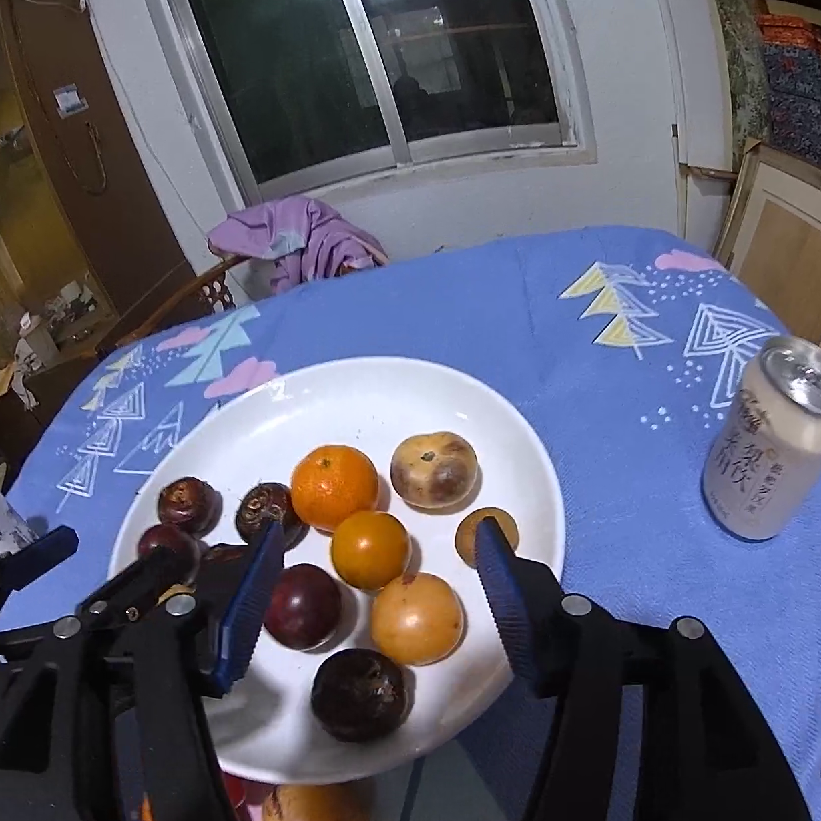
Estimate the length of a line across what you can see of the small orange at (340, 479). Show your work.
Real span ≈ 4.7 cm
Edges: (293, 506), (372, 463)
Span in pixels = √((372 − 293)² + (506 − 463)²) = 90 px
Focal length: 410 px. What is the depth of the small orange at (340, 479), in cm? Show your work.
Distance from the camera = focal length × real span ÷ span in pixels = 410 × 4.7 ÷ 90 = 21.4 cm
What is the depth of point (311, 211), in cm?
88.8
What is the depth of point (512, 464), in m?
0.200
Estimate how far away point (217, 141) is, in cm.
105.4
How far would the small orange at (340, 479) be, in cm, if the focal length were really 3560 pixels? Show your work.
Distance from the camera = focal length × real span ÷ span in pixels = 3560 × 4.7 ÷ 90 = 185.9 cm
